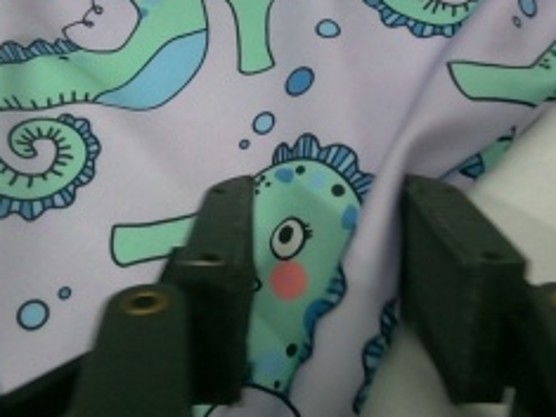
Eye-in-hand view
Prompt: Please compute the straight-line distance between the point at (5, 155) and the point at (261, 112). In centimetres, please. Roughly is fine.
Response: 6 cm

Prompt: What's the depth of the point at (493, 309) in this frame (centimetres)? Roughly is fine.
Response: 7 cm

Prompt: The point at (43, 86) is how far from the point at (308, 46) (centimetres)? Roughly is fine.
Response: 6 cm

Prompt: What depth does the camera see the point at (5, 155) at (centimetres)? Roughly is fine.
Response: 11 cm

Prompt: What's the range from the camera to the point at (308, 46) (centimetres)? Roughly is fine.
Response: 12 cm

